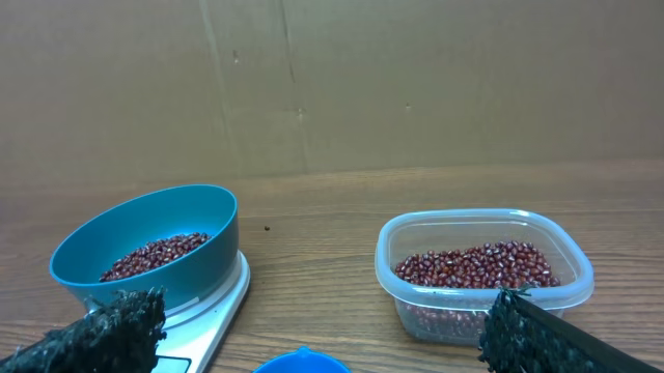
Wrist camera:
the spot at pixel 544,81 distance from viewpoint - 20.6 inches
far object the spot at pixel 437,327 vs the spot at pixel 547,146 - the spot at pixel 547,146
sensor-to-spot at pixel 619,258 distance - 13.7 inches
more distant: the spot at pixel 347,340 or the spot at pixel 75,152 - the spot at pixel 75,152
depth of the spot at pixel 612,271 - 13.0 inches
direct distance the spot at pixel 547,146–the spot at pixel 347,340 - 19.0 inches
